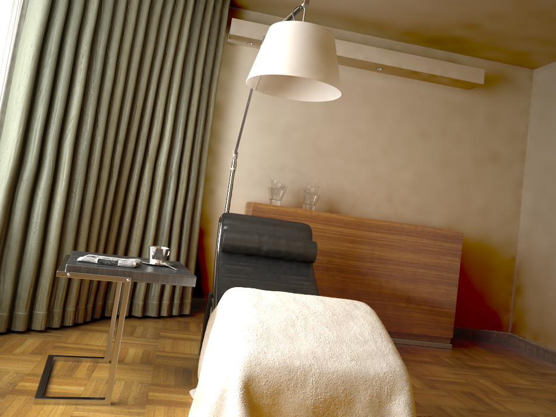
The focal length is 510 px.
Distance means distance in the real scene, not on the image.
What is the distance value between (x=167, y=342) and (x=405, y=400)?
176 centimetres

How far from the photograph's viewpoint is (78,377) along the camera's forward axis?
2.33 meters

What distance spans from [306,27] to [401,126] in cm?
240

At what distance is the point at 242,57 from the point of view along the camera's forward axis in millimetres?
4156

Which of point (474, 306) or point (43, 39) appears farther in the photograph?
point (474, 306)

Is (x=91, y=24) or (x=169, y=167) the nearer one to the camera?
(x=91, y=24)

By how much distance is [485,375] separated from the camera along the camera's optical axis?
3378 mm

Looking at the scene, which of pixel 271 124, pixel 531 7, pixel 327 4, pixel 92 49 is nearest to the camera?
pixel 92 49

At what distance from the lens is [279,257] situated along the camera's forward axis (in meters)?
3.02

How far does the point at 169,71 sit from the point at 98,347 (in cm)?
184

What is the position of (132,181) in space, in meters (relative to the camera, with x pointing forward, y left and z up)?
(3.43, 0.97, 0.18)

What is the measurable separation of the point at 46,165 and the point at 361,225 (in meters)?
2.20

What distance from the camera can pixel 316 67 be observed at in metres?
2.17

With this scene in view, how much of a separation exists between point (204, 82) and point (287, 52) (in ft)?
5.79

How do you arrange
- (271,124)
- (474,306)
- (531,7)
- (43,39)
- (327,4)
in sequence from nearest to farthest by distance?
(43,39), (531,7), (327,4), (271,124), (474,306)

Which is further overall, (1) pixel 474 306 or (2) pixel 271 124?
(1) pixel 474 306

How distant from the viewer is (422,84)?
4.44 m

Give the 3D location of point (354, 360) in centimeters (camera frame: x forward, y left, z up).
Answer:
(176, -26, -50)

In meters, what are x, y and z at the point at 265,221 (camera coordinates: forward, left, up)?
(3.22, 0.08, -0.08)

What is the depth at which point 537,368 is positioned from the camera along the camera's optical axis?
379cm

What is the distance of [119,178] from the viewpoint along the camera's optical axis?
3348 millimetres

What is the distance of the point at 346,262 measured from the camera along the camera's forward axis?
387 cm

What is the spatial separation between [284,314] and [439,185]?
2.97 meters
